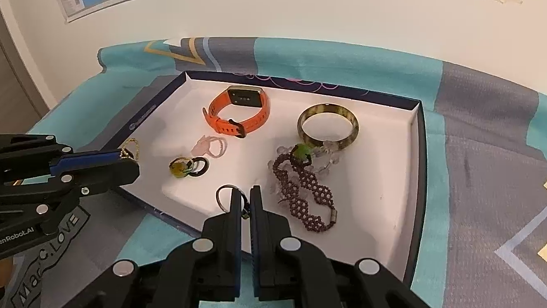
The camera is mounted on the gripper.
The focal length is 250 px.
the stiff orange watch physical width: 0.07 metres.
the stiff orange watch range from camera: 0.29 metres.
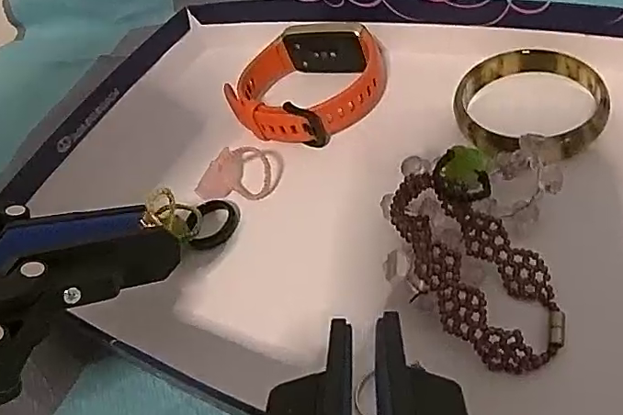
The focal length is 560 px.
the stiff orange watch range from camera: 0.26 metres.
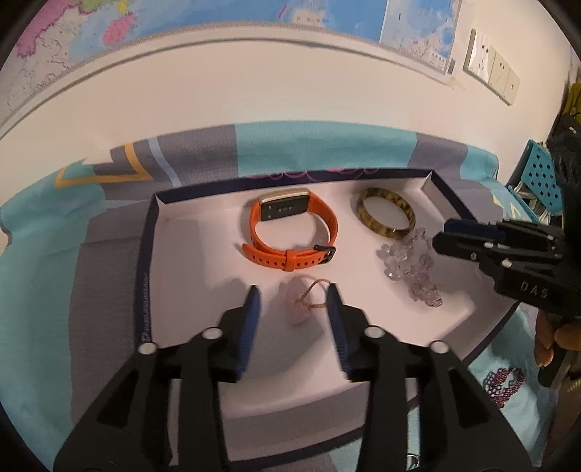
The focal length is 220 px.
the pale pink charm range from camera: 0.14 metres.
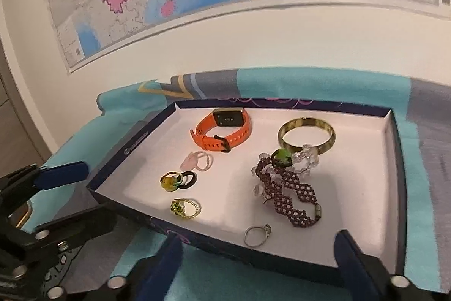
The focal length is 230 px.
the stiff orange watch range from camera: 0.28 metres.
